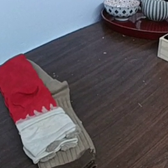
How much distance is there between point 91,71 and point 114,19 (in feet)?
0.94

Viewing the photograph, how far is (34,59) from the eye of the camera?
0.52 m

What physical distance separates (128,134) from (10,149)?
0.606 feet

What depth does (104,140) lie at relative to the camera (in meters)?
0.31

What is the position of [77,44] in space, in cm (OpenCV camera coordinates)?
(-1.7, -10.5, 56.3)

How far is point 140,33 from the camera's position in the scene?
0.56 m

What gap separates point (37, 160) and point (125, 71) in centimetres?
26.4

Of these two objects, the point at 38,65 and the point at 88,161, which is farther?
the point at 38,65

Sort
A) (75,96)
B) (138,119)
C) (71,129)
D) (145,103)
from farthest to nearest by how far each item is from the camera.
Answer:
(75,96) → (145,103) → (138,119) → (71,129)

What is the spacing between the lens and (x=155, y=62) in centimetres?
47.0

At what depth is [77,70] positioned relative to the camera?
0.46m

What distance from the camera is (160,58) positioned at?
1.582 ft

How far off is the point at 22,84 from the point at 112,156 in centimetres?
22.1

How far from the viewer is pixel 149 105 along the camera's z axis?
1.187 ft

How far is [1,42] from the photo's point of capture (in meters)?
0.51

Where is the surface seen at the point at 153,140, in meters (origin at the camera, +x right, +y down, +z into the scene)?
(0.105, 0.082, 0.302)

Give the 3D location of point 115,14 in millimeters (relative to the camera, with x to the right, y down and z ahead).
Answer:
(98, -216, 639)

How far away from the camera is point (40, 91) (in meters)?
0.38

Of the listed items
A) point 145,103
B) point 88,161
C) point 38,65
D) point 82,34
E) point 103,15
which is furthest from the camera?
point 103,15

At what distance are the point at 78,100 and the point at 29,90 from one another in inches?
3.61

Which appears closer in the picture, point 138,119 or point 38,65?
point 138,119

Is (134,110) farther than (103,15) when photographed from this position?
No

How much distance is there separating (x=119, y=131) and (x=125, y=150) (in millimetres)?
37
